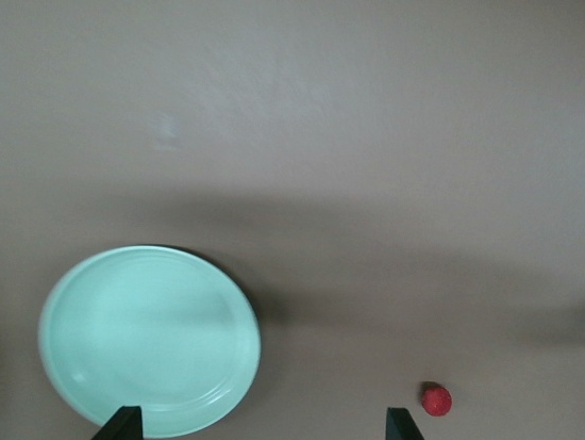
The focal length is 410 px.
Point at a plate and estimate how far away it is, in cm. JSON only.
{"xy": [147, 327], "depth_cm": 39.9}
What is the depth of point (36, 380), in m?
0.41
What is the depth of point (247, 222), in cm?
38.4
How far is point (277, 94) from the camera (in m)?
0.36
